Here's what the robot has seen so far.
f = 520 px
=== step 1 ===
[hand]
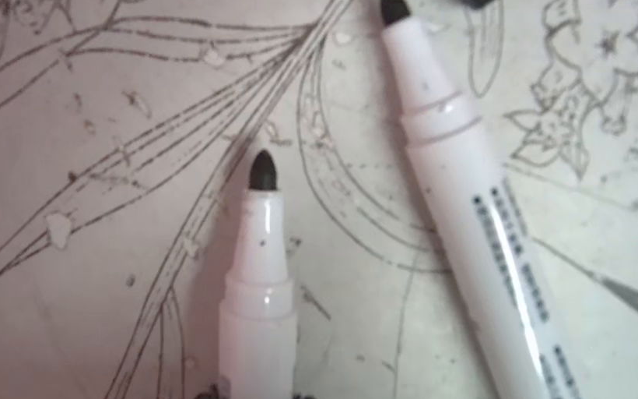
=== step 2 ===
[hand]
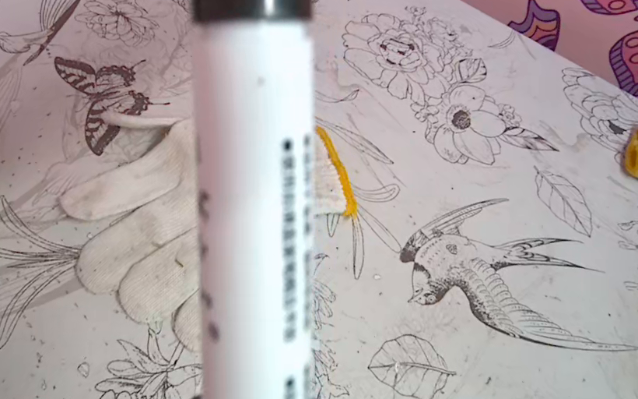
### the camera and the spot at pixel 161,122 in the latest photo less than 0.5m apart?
yes

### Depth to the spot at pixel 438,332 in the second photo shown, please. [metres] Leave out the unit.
0.327

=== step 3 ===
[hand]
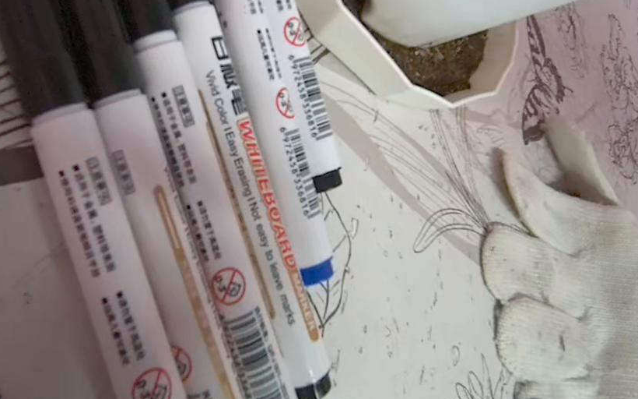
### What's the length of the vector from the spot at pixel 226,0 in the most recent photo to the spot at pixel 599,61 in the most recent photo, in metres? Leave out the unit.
0.360

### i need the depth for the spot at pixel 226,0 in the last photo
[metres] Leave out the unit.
0.138

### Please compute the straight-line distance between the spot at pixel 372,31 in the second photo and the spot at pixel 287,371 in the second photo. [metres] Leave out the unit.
0.450

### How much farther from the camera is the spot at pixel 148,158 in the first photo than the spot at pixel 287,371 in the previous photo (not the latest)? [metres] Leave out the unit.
0.029

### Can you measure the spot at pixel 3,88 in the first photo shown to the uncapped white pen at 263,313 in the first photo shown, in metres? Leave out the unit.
0.061

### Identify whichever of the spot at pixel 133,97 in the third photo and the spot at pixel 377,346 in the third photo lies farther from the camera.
spot at pixel 377,346 in the third photo

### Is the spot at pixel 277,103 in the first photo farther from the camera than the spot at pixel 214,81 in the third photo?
no

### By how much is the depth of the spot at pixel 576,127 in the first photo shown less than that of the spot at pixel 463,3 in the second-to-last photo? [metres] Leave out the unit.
0.453

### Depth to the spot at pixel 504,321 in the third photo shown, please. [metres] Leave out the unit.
0.243

